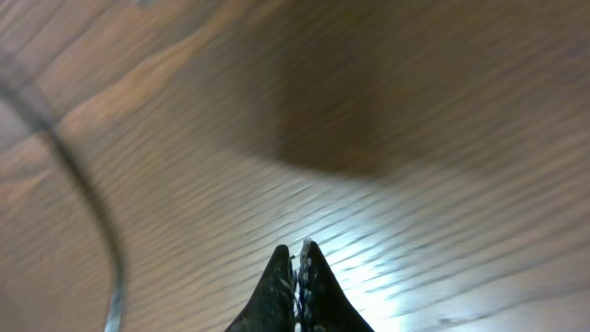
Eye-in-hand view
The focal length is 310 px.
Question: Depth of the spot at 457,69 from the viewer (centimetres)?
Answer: That's 12.2 centimetres.

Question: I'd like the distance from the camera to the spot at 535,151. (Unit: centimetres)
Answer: Roughly 12.1 centimetres from the viewpoint.

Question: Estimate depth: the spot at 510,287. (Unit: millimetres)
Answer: I'd estimate 131 millimetres.

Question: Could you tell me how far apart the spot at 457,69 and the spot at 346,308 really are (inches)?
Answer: Best guess: 4.2 inches.

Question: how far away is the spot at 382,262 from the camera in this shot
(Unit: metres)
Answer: Depth: 0.141 metres.

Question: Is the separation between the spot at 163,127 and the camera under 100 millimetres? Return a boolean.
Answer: False

